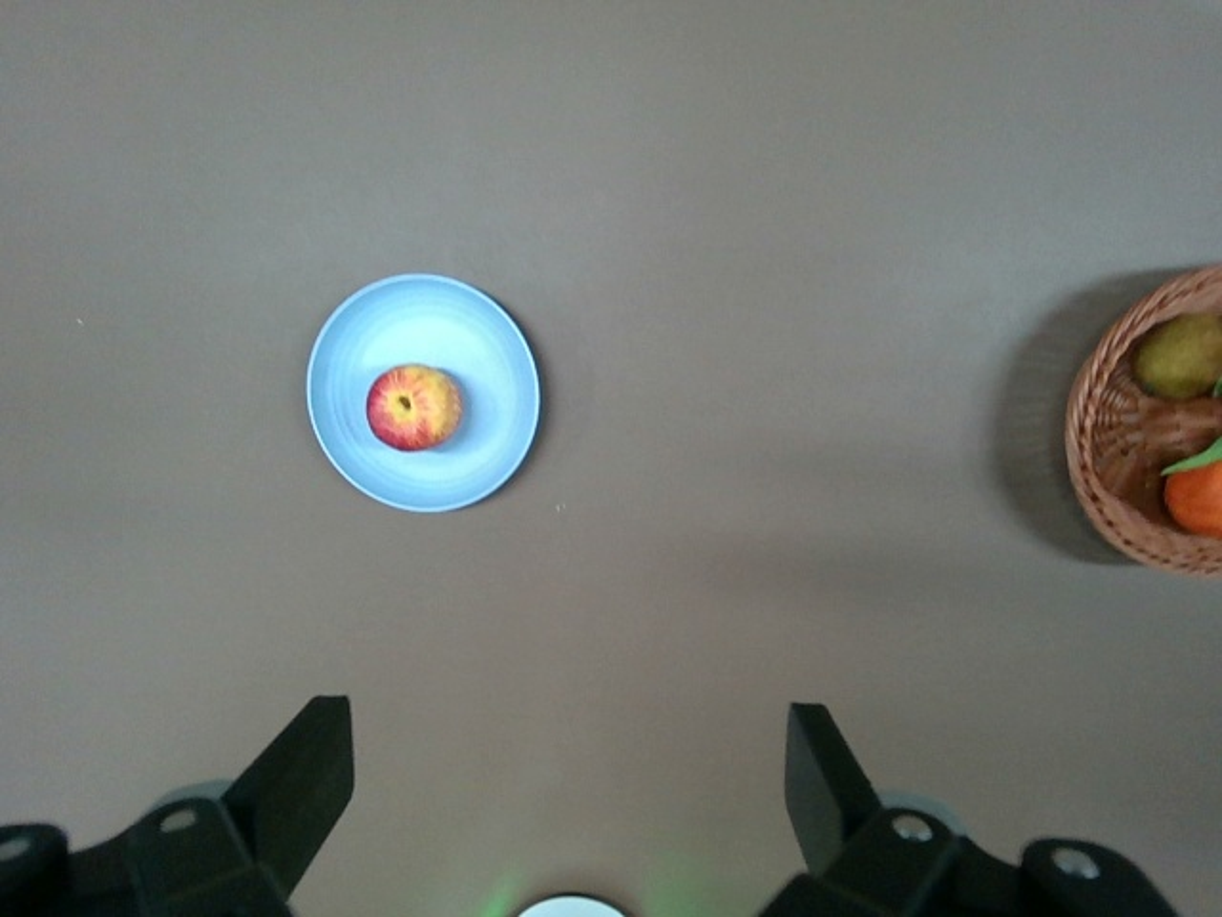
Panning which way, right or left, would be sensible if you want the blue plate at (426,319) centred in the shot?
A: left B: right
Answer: A: left
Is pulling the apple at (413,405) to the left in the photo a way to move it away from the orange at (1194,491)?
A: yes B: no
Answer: A: yes
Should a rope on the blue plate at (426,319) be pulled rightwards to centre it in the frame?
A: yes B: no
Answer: A: yes
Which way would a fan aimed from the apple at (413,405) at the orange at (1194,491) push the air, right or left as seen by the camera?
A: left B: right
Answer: B: right
